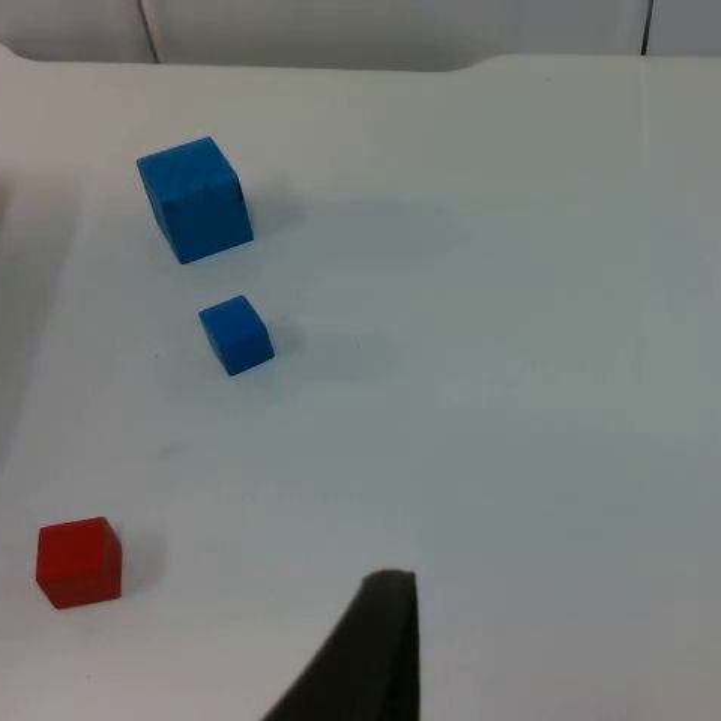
To pick up the small blue cube seen at (235, 334), how wide is it across? Tell me briefly.
3.2 cm
Please determine how far apart the small blue cube seen at (235, 334) and the red cube seen at (80, 564) are. Tell me briefly.
About 15.0 cm, straight-line.
From the camera, how far is the red cube seen at (80, 564)? Tell me briefly.
Estimated at 41.3 cm.
